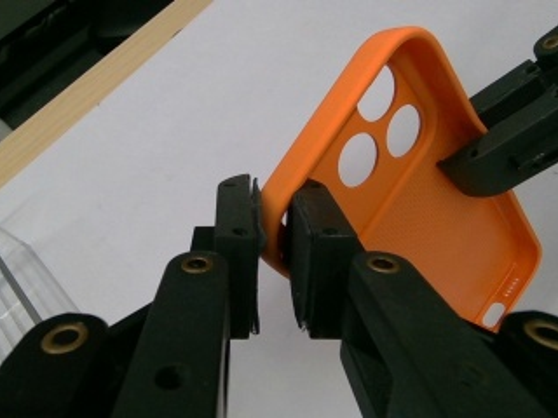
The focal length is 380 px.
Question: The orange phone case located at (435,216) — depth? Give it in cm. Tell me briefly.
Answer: Approximately 13.8 centimetres.

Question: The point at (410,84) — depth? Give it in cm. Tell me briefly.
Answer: Approximately 10.3 centimetres.

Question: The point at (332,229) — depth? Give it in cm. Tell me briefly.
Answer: Approximately 8.0 centimetres.

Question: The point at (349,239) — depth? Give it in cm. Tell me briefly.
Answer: Approximately 7.8 centimetres.

